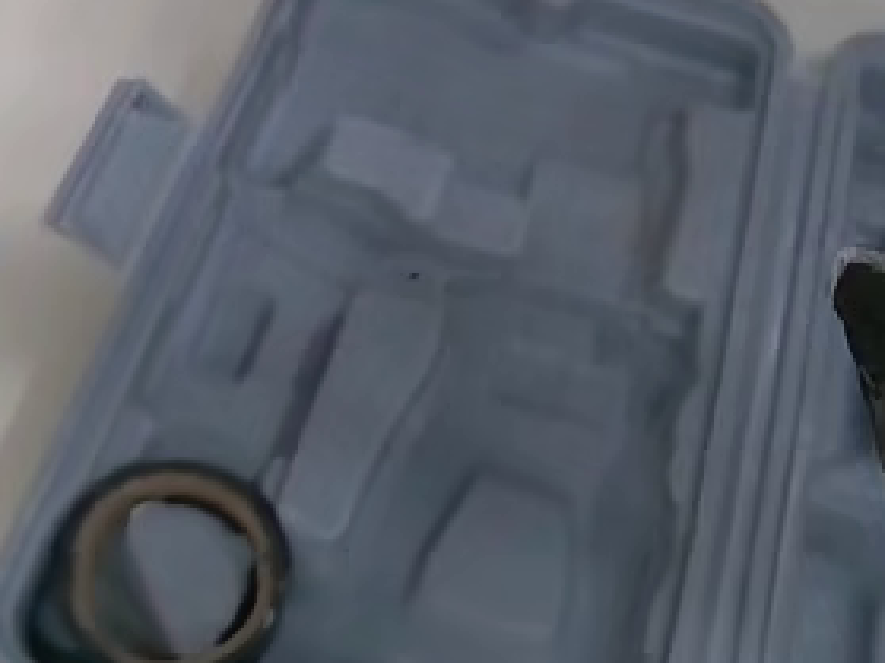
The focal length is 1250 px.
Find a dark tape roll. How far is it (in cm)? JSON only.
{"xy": [68, 632], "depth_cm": 22.3}
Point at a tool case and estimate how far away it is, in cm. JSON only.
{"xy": [499, 229], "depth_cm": 26.8}
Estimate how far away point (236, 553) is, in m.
0.231
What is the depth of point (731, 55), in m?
0.293
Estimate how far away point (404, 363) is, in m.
0.252
